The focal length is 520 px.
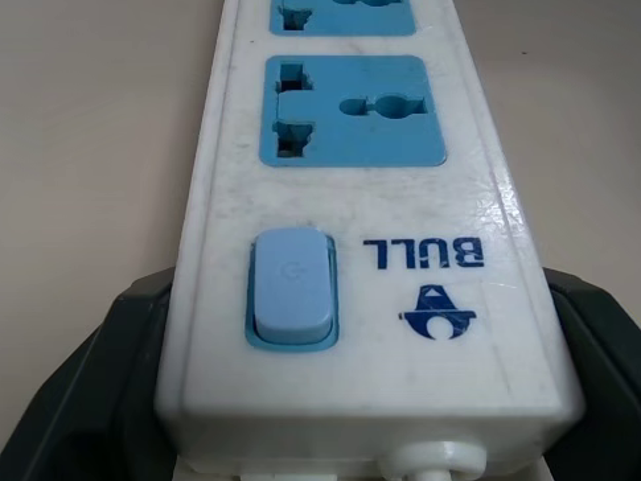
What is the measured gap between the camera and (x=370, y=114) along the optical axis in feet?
0.31

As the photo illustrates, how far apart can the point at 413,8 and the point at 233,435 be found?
9.9 centimetres

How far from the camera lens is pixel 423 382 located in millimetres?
67

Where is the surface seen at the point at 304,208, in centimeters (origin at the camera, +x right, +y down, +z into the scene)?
(-0.3, -0.5, 8.1)

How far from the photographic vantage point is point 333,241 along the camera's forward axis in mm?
78

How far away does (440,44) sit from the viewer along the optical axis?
0.11 meters

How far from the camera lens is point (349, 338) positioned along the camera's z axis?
7.0 cm

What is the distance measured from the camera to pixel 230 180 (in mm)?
86

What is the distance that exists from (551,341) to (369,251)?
0.03m

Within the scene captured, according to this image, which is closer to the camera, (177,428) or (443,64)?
(177,428)

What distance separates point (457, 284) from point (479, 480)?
0.114ft

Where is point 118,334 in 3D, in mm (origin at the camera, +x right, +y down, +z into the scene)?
(-27, 13, 68)

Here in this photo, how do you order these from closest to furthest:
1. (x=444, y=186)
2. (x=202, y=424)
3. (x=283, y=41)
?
(x=202, y=424), (x=444, y=186), (x=283, y=41)

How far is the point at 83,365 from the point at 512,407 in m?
0.05

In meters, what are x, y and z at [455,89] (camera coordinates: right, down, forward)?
(0.026, -0.029, 0.101)

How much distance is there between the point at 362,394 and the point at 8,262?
0.283 ft

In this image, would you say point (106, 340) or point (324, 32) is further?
point (324, 32)

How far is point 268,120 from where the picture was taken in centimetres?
9.4

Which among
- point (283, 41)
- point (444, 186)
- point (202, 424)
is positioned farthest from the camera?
point (283, 41)

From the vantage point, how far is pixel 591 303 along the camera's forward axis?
7.4 cm

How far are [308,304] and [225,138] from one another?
39mm

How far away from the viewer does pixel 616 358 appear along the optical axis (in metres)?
0.07

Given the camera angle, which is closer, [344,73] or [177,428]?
[177,428]
